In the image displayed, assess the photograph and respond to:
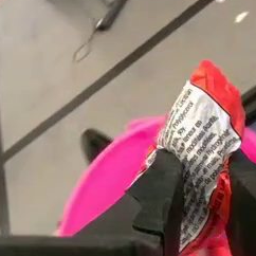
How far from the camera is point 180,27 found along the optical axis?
1.613 metres

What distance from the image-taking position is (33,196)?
1705mm

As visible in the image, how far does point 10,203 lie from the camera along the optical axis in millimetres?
1775

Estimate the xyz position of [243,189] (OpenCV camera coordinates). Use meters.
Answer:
(0.026, 0.014, 0.076)

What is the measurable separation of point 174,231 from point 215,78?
0.155 feet

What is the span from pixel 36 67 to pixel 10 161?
60.6 centimetres

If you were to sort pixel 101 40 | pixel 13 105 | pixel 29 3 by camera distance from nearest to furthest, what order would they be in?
pixel 101 40 < pixel 13 105 < pixel 29 3

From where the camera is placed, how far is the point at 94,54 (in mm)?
1902

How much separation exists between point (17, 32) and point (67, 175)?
134.1 cm

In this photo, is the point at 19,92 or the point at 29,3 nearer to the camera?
the point at 19,92

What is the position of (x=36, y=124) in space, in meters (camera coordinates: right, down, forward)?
(-0.487, -0.023, 1.925)

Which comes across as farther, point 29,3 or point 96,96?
point 29,3

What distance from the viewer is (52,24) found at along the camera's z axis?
7.470 ft

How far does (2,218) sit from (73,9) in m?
1.312

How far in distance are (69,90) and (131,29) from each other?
0.470 m

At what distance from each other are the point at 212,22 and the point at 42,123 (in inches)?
40.28

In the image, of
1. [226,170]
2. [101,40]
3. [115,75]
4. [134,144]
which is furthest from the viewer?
[101,40]

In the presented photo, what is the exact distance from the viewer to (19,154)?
1899 mm

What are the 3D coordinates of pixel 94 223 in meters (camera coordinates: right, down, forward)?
(-0.006, 0.018, 0.065)

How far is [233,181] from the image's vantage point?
0.083 m

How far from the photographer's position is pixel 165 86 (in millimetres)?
1515

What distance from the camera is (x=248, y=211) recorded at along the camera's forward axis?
7.3cm

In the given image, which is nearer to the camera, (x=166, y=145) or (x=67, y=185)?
(x=166, y=145)
